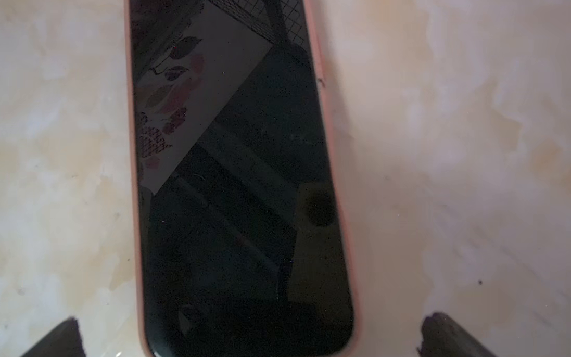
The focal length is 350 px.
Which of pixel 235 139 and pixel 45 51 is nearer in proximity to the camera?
pixel 235 139

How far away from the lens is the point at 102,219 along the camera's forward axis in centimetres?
13.6

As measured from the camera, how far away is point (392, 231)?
12.6 centimetres

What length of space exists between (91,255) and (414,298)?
119 millimetres

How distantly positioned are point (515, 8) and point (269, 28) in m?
0.088

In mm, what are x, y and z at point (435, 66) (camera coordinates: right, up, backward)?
(54, 39, -129)

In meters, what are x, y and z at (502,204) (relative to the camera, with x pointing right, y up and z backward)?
(0.070, -0.007, -0.123)

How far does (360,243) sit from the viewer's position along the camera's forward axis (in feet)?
0.415

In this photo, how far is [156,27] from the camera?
0.132 metres

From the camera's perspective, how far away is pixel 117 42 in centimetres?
14.4

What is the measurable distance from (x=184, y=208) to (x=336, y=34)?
85 mm

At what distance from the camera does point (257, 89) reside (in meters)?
0.126

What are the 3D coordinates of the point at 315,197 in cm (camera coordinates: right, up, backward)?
(0.9, -0.5, -12.0)

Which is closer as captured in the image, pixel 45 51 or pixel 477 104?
pixel 477 104

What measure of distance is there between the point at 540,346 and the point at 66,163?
7.01 inches

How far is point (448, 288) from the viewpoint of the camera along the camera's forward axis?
122 millimetres

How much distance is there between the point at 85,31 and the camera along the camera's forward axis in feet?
0.481

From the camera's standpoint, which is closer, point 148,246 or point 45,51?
point 148,246

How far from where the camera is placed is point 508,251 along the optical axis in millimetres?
121

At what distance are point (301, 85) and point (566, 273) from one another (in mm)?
99

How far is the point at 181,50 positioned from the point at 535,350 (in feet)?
0.490
